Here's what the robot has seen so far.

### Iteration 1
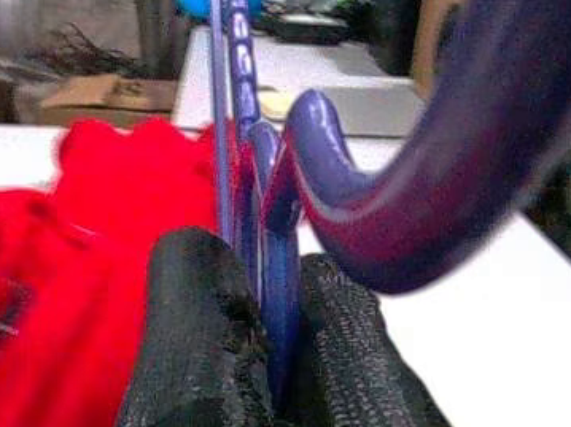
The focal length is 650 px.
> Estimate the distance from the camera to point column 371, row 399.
Approx. 2.5 in.

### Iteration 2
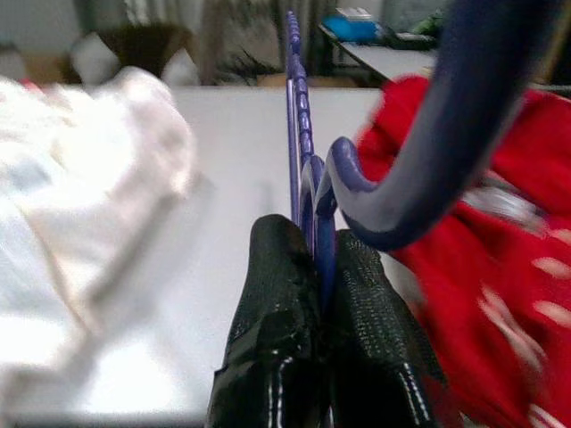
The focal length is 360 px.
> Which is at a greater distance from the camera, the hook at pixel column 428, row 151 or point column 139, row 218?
Point column 139, row 218.
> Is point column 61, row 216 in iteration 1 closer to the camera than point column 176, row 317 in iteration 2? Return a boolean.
False
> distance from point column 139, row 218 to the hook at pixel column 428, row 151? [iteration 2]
Approx. 10.4 in.
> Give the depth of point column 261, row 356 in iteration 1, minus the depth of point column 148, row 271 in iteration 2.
-8.1 in.
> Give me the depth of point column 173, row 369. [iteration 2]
Approx. 8.2 in.
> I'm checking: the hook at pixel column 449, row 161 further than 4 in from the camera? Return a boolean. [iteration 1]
False
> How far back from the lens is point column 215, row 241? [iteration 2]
Approx. 12.1 in.
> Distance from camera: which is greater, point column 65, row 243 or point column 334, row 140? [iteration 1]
Point column 65, row 243.
